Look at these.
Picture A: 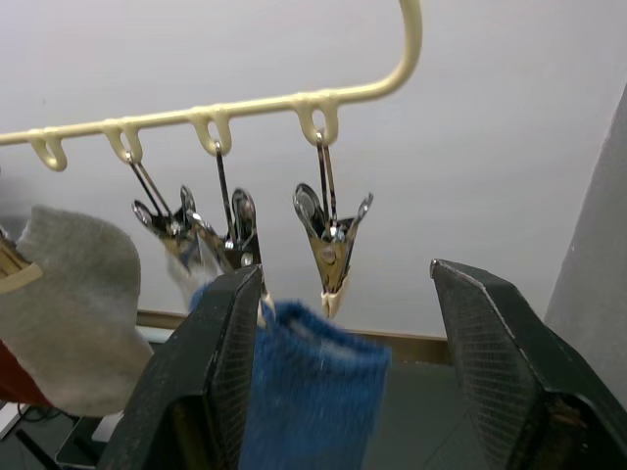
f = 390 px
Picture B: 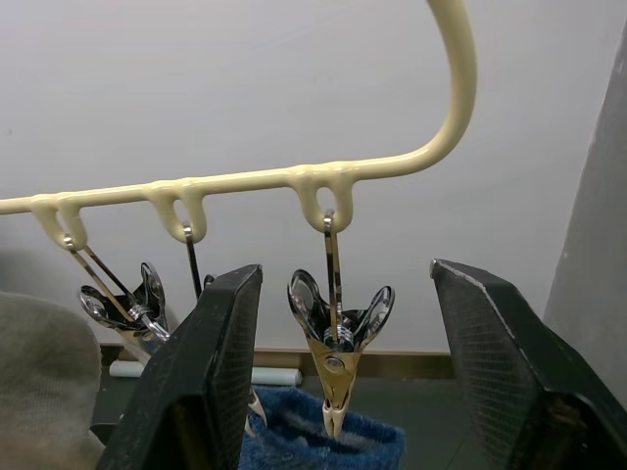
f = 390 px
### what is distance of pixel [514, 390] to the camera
I'd estimate 66 mm.

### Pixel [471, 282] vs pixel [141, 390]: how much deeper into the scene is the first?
21 mm farther.

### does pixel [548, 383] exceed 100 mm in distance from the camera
No

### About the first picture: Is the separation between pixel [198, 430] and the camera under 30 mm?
No

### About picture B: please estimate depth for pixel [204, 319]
Approximately 73 mm.

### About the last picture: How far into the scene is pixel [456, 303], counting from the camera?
Somewhere near 92 mm.

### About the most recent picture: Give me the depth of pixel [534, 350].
It's about 65 mm away.

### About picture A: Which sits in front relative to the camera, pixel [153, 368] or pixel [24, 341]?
Pixel [153, 368] is nearer.

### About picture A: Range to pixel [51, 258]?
Around 288 mm.

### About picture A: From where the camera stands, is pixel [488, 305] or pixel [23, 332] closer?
Pixel [488, 305] is closer.

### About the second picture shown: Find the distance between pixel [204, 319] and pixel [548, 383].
I'd say 60 mm.

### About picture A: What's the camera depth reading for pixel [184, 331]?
Estimated at 71 mm.

